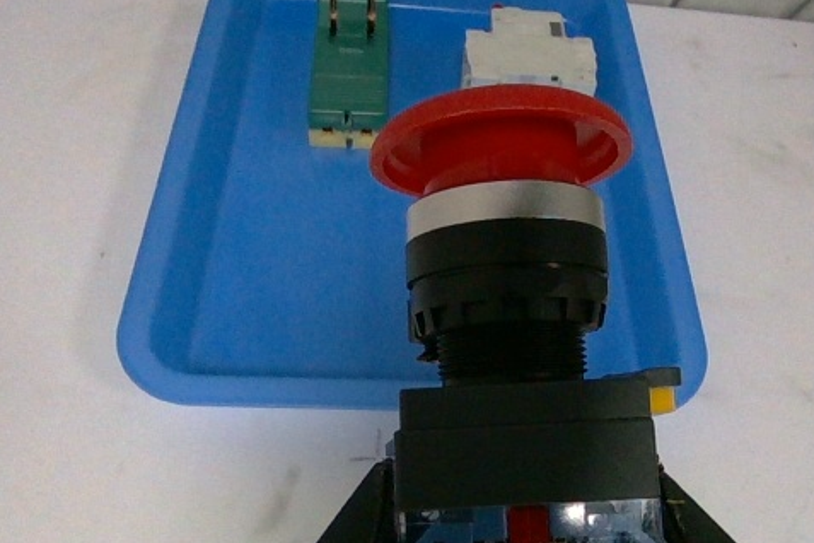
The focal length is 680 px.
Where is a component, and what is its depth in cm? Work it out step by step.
Position in the image: (345, 48)
Edges: (314, 43), (388, 43)
Span in the image = 388 - 314 = 74 px
True span ≈ 4.2 cm
Depth = focal length × true span / span in the image = 680 × 4.2 / 74 = 38.6 cm
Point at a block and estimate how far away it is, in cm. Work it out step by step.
Position in the image: (531, 53)
Edges: (464, 44), (597, 55)
Span in the image = √((597 - 464)² + (55 - 44)²) = 133 px
True span ≈ 7.8 cm
Depth = focal length × true span / span in the image = 680 × 7.8 / 133 = 39.9 cm
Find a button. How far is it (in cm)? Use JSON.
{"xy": [505, 263], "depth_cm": 8.3}
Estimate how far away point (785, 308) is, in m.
0.371
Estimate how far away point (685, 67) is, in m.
0.462
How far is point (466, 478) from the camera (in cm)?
7.8
